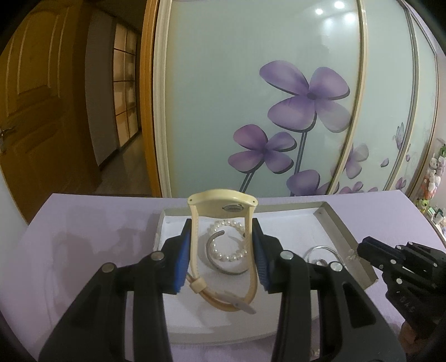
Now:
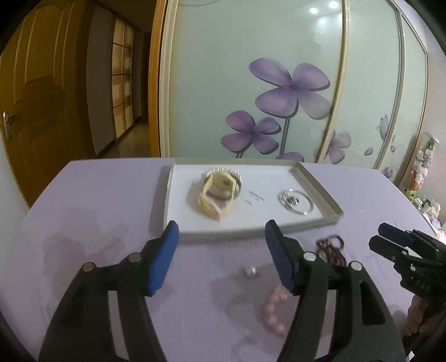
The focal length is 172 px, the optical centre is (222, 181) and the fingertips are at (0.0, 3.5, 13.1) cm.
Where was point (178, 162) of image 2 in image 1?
[169, 213]
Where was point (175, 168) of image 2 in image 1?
[165, 219]
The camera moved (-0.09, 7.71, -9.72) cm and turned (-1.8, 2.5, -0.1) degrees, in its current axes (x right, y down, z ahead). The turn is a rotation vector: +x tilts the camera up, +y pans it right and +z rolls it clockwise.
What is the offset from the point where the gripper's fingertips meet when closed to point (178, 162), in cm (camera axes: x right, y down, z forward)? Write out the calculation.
In image 1: (169, 213)
Lens distortion: small
With the camera's turn undone = (169, 213) rotated by (1.8, -2.5, 0.1) degrees = (161, 208)
Shift in y = 208 - 162 = 46 px
Pixels from centre = 208 - 181 = 27 px
Depth = (focal length * move down - pixels from centre * move ahead) / shift = (172 * 7.71 - 27 * (-9.72)) / 46 = (1326.12 - (-262.44)) / 46 = 1588.56 / 46 = 34.5 cm
Right of the camera ≈ -9.1 cm
Down from the camera ≈ -4.0 cm
Offset = (right, down, depth) - fingertips = (-9.1, -4.0, 34.5) - (0.0, 3.5, 13.1) = (-9.1, -7.5, 21.4) cm
Between the fingers? no
